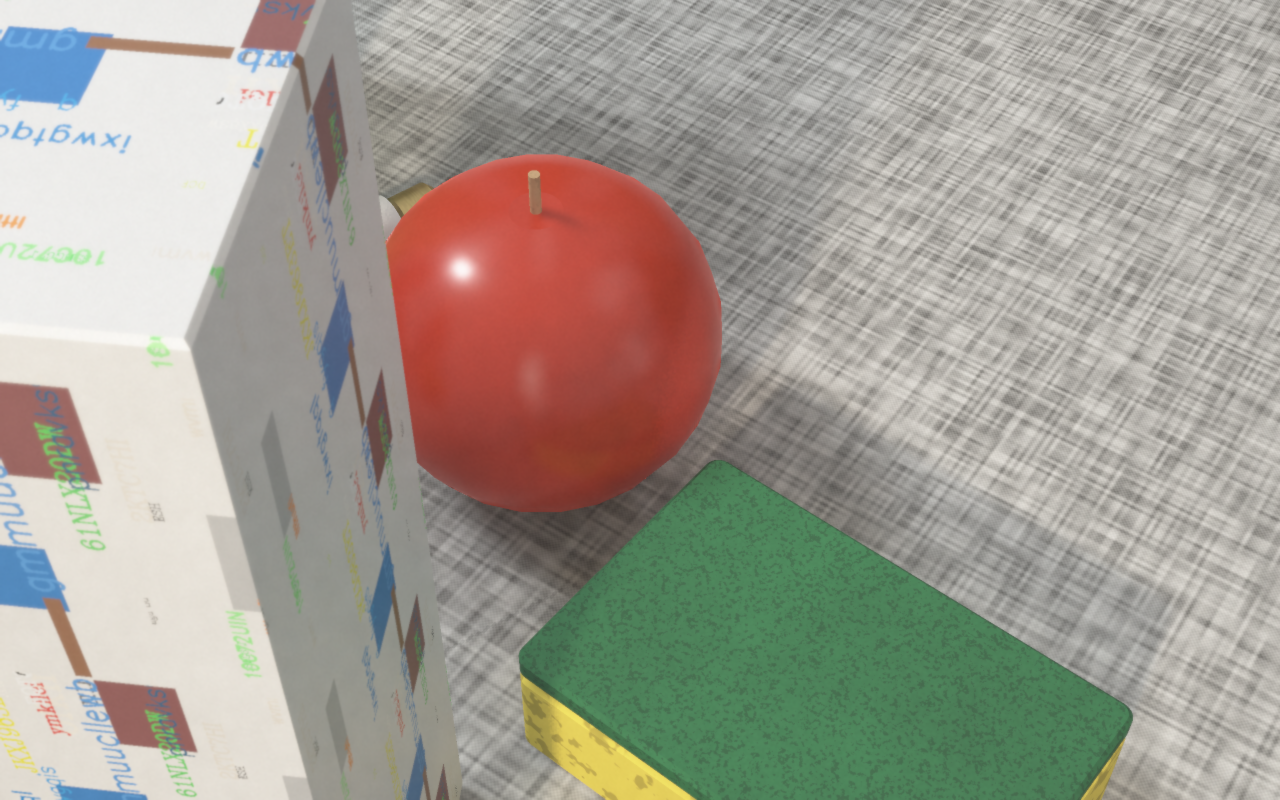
What's the range from the camera to pixel (x=806, y=726)? Answer: ~0.346 m.
From where this photo was taken, how far away is the sponge at pixel (x=798, y=672)? Answer: ~0.354 m.
Give me the depth of pixel (x=115, y=673). Answer: ~0.225 m.
When you look at this photo, can you tell me which of the two, pixel (x=347, y=662) or pixel (x=978, y=652), is positioned farther away from the camera that took it? Answer: Pixel (x=978, y=652).
Give me the difference in range between pixel (x=759, y=671) and pixel (x=156, y=411), the first being farther. Answer: ~0.170 m.
